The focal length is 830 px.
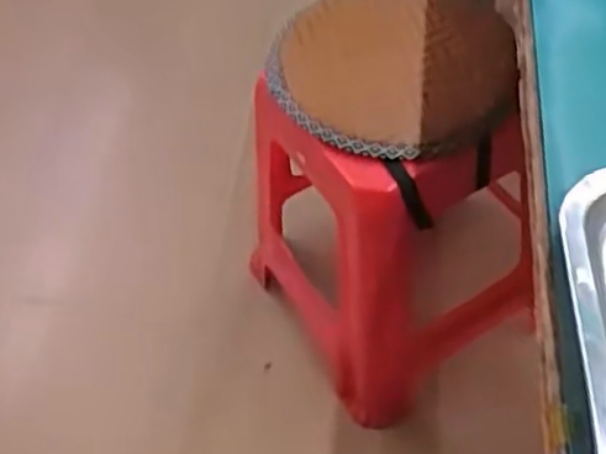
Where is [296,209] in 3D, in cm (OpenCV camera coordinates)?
(-0.9, -2.8, 127.9)

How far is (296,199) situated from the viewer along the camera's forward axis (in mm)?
1264

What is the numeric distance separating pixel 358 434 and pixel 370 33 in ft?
1.76

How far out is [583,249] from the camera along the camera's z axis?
0.41m

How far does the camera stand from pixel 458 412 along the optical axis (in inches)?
43.00

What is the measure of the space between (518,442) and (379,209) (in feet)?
1.27

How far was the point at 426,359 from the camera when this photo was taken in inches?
42.49

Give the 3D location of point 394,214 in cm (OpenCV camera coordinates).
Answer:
(9.8, -1.4, 88.2)

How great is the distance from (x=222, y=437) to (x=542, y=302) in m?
1.01

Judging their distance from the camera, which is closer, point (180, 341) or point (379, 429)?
point (379, 429)

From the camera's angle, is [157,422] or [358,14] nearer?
[358,14]

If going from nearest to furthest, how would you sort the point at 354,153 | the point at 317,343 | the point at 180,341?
the point at 354,153 < the point at 317,343 < the point at 180,341

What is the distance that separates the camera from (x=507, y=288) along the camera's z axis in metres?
1.03

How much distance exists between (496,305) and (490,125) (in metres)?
0.26

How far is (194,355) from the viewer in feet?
4.93

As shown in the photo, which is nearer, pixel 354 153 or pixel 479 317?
pixel 354 153

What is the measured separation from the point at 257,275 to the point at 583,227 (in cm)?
91.5

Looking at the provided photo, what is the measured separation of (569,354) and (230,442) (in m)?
1.00

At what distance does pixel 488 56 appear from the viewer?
897 millimetres

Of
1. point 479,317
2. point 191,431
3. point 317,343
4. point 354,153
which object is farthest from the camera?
point 191,431

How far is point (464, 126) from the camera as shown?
2.938ft

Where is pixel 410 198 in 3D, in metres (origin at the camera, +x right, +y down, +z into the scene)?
(0.111, -0.030, 0.850)

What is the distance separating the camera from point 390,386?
1.11 meters
